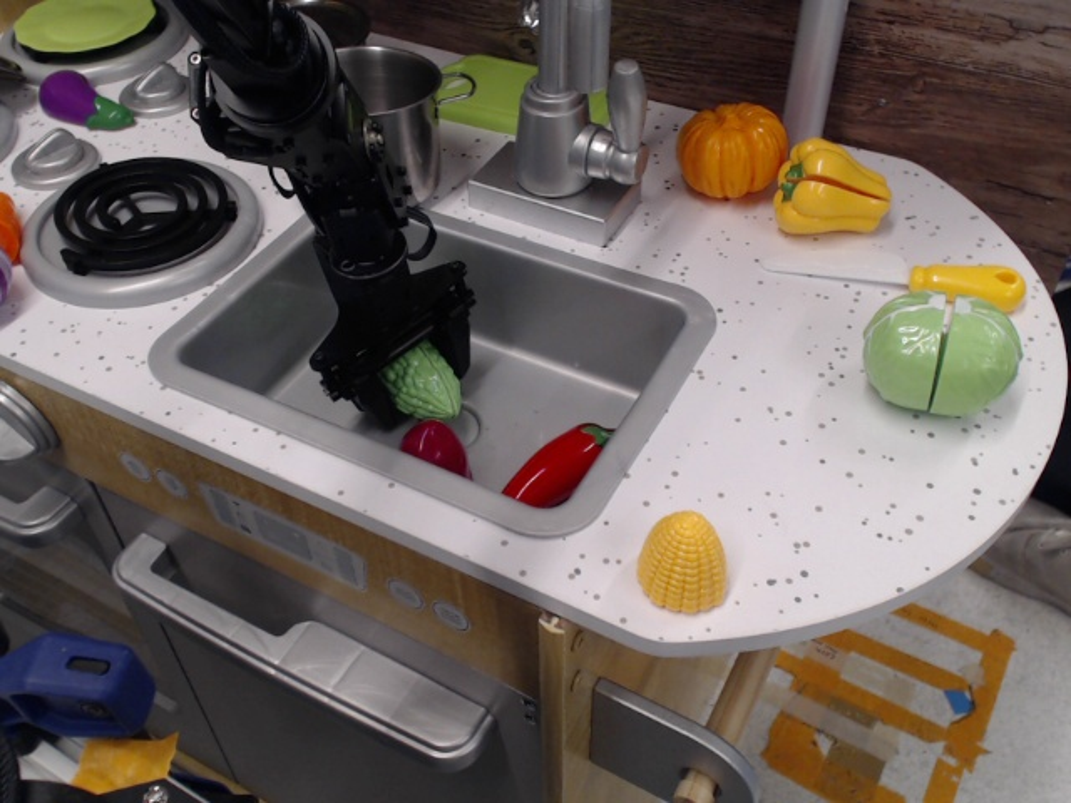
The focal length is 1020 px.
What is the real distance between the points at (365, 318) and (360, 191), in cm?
7.5
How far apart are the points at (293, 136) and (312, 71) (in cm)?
2.5
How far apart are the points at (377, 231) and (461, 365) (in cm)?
12.3
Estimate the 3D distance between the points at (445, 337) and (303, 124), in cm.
20.6
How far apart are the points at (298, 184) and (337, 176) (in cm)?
2.7
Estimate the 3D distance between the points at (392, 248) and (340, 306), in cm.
6.9
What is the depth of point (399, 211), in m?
0.492
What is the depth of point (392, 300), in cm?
52.9
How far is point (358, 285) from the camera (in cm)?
51.4
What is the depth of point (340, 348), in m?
0.537
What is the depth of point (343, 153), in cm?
42.9
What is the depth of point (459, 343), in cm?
58.0
